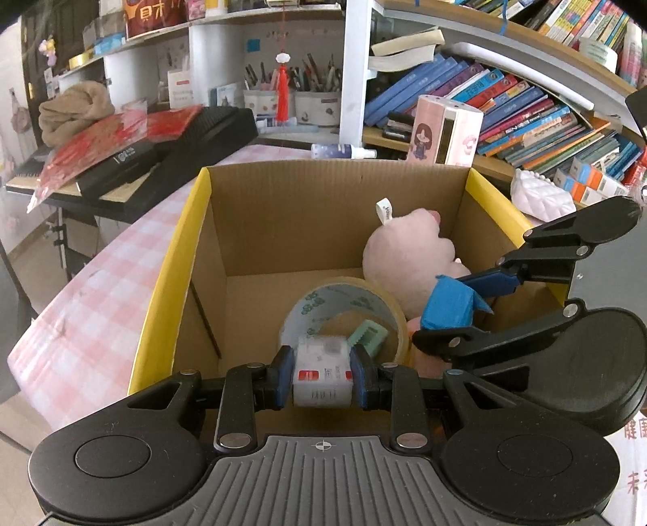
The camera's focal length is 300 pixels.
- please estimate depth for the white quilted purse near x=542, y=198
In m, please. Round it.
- approx. 0.39 m
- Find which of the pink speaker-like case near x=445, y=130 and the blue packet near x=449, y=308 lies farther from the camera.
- the pink speaker-like case
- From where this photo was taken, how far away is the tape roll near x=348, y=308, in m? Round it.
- approx. 0.21 m
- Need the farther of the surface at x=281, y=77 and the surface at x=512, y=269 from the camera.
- the surface at x=281, y=77
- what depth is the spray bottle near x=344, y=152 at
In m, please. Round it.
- approx. 0.50 m
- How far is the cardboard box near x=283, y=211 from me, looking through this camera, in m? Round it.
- approx. 0.25 m
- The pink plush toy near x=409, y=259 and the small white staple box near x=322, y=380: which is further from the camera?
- the pink plush toy
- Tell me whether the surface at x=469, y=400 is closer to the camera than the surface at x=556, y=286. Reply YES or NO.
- YES
